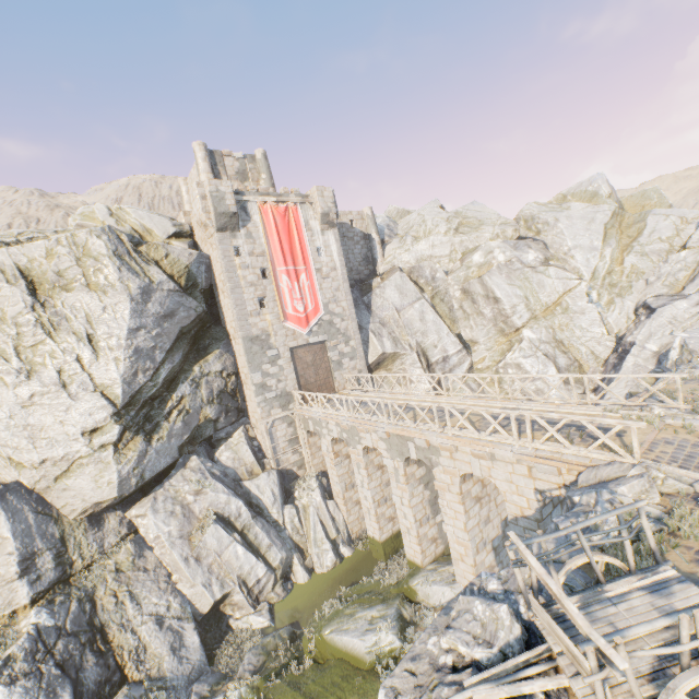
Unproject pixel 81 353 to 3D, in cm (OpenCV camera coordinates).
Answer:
(-1307, 19, 1703)

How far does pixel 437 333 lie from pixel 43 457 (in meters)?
25.7

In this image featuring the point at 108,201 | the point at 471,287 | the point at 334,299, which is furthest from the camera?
the point at 108,201

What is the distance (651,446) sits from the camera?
9.53 meters

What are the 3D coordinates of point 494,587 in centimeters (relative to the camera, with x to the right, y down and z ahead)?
(238, 391, 575)

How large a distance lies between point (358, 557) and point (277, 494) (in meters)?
5.84

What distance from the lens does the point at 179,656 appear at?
14.9 meters

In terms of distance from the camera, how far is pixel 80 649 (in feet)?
44.7

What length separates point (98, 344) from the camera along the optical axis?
17359 millimetres

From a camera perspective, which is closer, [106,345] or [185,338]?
[106,345]

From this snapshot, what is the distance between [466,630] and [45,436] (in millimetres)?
19406

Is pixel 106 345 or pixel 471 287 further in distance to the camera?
pixel 471 287

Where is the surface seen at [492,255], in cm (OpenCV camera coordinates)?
(1197, -794, 2936)

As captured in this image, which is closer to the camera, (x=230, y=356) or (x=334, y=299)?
(x=230, y=356)

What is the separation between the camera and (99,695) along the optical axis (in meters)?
13.1

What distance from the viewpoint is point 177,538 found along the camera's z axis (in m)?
17.3

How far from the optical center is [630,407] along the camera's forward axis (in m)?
11.9

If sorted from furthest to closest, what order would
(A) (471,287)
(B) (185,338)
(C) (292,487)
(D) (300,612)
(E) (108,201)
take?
(E) (108,201) > (A) (471,287) > (C) (292,487) > (B) (185,338) > (D) (300,612)

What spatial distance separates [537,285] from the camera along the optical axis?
27.0 meters

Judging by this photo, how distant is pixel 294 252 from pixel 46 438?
16.7 m

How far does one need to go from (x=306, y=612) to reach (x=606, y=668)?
1747 cm

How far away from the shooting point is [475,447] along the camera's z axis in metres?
12.0

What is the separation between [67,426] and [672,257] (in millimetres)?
37266
